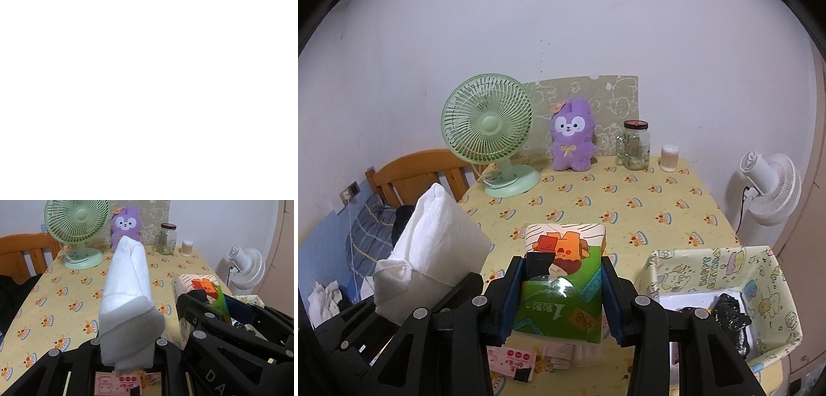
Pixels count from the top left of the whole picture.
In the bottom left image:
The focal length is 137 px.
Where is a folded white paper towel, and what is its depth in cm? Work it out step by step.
Pixel: (127, 293)
Edge pixels: (99, 307), (154, 303)
Apparent size = sqrt((154 - 99)^2 + (307 - 303)^2) = 55 px
Physical size ≈ 2.6 cm
Distance = focal length * physical size / apparent size = 137 * 2.6 / 55 = 6.5 cm
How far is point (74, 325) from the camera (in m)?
0.29
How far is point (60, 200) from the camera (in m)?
0.31
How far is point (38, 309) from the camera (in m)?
0.32
